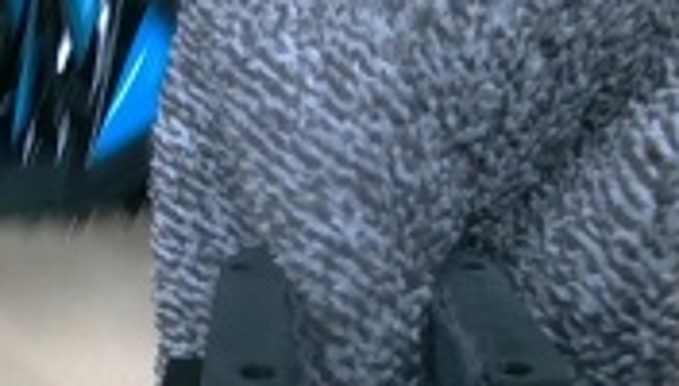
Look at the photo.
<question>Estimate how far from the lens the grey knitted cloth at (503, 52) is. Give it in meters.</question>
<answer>That's 0.090 m.</answer>
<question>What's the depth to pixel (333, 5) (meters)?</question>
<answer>About 0.092 m from the camera.</answer>
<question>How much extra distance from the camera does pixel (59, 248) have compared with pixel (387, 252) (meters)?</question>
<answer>0.090 m more distance.</answer>
